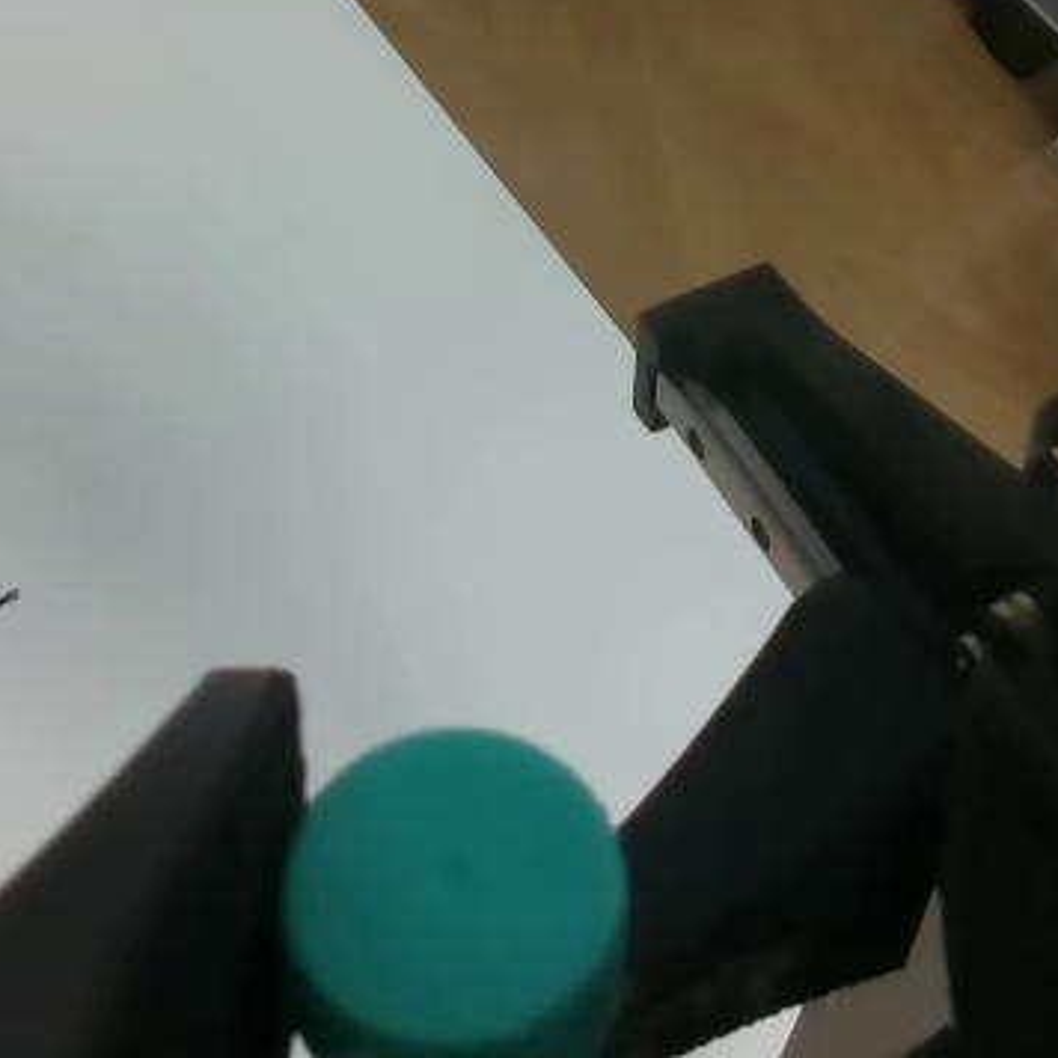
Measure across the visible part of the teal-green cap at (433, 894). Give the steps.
Actual span ≈ 1.9 cm
Edges: (283, 894), (625, 894)
Span in pixels = 625 - 283 = 342 px
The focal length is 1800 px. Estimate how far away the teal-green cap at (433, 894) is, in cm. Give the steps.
Distance = focal length * actual span / span in pixels = 1800 * 1.9 / 342 = 10.0 cm
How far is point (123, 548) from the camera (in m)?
0.459
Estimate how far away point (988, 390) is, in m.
2.631
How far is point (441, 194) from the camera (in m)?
0.649
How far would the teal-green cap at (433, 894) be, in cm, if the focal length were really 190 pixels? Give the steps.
Distance = focal length * actual span / span in pixels = 190 * 1.9 / 342 = 1.1 cm
